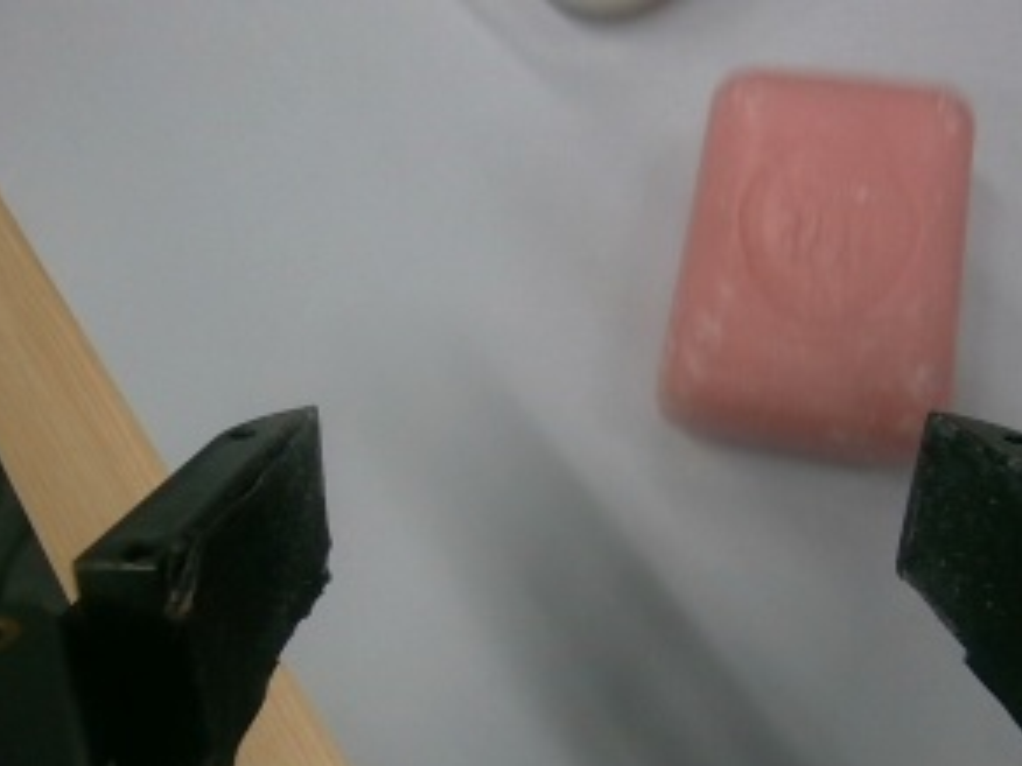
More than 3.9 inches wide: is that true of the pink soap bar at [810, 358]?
no

